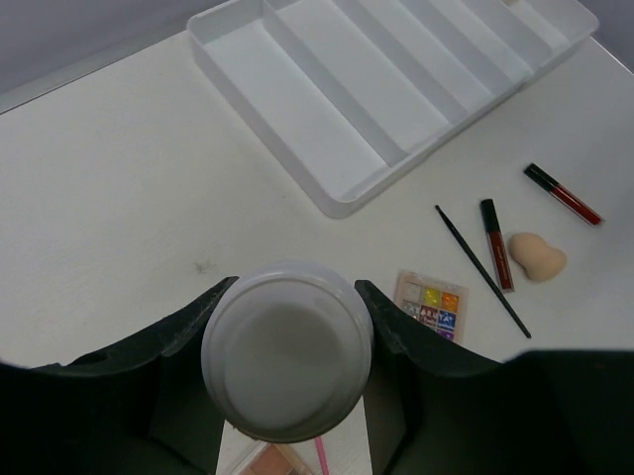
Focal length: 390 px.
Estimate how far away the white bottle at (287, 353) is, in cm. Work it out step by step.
Real size ~ 4.1 cm
Edge pixels: (287, 261), (287, 442)
Size in pixels = 442 - 261 = 181 px
Depth = focal length * real size / size in pixels = 390 * 4.1 / 181 = 8.8 cm
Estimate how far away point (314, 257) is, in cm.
38.3
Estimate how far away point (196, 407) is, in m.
0.091
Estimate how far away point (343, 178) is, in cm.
41.3
